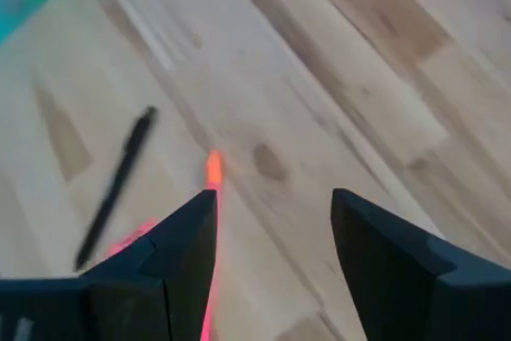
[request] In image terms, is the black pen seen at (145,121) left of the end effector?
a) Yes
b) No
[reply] a
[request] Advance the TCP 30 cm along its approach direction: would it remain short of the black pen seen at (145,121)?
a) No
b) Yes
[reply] a
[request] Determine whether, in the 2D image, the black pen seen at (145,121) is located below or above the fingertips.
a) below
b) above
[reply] b
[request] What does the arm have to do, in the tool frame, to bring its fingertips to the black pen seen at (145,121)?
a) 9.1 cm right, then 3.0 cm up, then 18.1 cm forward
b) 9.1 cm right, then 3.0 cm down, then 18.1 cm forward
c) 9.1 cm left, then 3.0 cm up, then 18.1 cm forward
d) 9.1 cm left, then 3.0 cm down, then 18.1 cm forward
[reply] d
